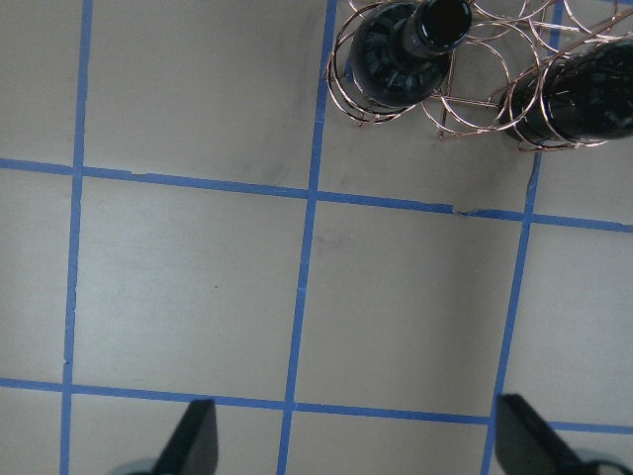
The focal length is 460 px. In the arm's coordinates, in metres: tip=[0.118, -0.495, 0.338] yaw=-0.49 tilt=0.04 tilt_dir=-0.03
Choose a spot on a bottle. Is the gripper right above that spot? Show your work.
Bottle: at (403, 44)
Where the gripper would land: (318, 268)
Error right in the picture ~ 0.044 m
Error up in the picture ~ 0.162 m
Picture right, in the arm's axes = (cos(yaw), sin(yaw)) = (cos(-0.49), sin(-0.49)) = (0.882, -0.471)
Picture up, in the arm's axes = (-sin(yaw), cos(yaw)) = (0.471, 0.882)
Move = error right * picture right + error up * picture up = 0.044 * (0.882, -0.471) + 0.162 * (0.471, 0.882) = (0.115, 0.122) m
Target = tip + move = (0.118, -0.495) + (0.115, 0.122) = (0.233, -0.373) m
Length of the move = sqrt(0.115**2 + 0.122**2) = 0.168 m
Lined up (within 0.02 m)? 0.168 >= 0.02, so no
